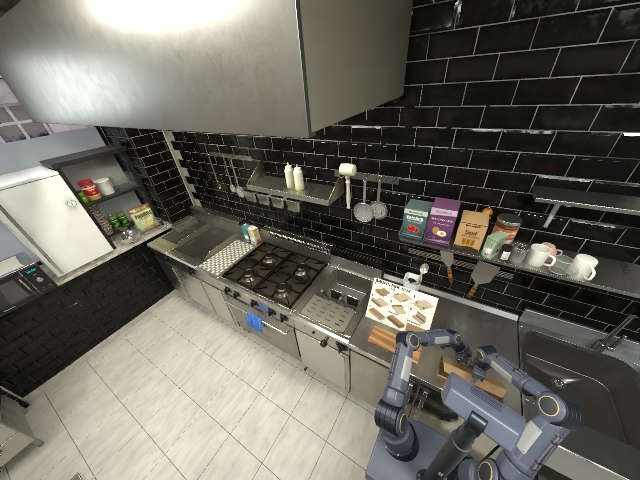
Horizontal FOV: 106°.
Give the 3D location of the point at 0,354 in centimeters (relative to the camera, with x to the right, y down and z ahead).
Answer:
(-278.2, 99.7, 208.5)

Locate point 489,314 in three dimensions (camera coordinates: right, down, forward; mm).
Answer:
(1194, 525, 1686)

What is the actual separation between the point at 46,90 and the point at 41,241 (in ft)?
4.60

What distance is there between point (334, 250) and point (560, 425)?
1603mm

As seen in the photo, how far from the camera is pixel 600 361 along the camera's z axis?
144.9 centimetres

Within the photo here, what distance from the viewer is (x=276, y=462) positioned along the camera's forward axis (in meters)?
1.81

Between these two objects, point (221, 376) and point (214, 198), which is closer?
point (221, 376)

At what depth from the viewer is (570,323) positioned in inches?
57.69

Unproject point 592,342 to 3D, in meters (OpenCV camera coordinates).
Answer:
(1.658, 0.624, 1.456)

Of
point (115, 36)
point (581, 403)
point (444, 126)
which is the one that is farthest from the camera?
point (581, 403)

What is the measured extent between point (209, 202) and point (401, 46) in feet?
8.49

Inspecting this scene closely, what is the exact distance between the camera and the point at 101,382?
2.42 m

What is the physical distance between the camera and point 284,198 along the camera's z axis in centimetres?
191.6

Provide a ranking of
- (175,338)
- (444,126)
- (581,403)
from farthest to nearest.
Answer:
(175,338) → (581,403) → (444,126)

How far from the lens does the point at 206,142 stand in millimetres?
2389

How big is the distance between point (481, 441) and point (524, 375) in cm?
85.3

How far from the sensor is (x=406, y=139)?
1.42m

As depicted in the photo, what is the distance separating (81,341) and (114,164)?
195.1 cm

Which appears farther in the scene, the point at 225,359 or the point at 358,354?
the point at 225,359

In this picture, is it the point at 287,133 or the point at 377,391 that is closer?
the point at 287,133

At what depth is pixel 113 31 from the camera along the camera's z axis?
86.2 cm

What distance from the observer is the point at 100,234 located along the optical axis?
8.070ft

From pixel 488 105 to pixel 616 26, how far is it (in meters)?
0.41
